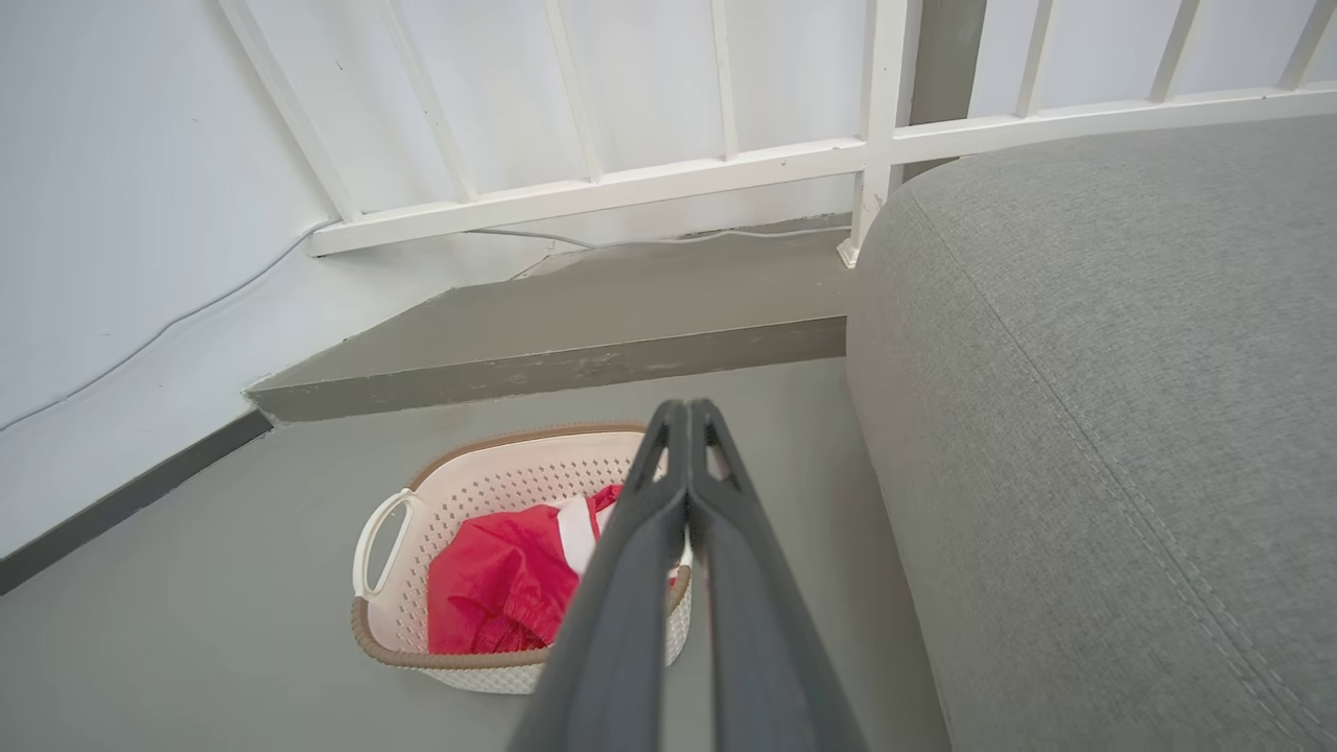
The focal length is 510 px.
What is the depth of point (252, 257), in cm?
74.0
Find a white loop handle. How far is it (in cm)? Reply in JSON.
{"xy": [405, 497], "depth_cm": 49.5}
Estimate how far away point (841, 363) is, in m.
0.74
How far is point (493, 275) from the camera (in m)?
1.03
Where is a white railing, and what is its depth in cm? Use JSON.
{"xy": [889, 144], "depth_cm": 70.1}
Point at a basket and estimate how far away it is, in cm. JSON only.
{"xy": [517, 471], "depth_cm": 55.7}
